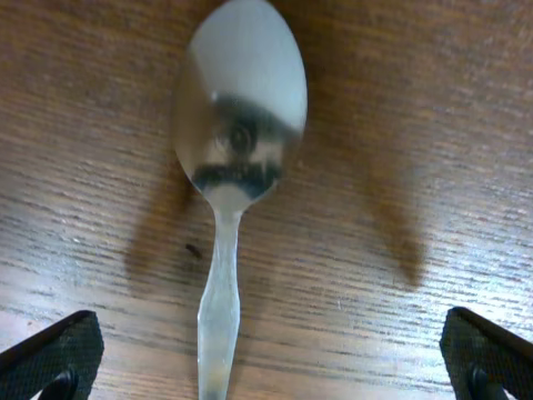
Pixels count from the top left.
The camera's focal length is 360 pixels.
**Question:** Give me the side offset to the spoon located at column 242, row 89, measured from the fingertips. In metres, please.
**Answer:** 0.006 m to the left

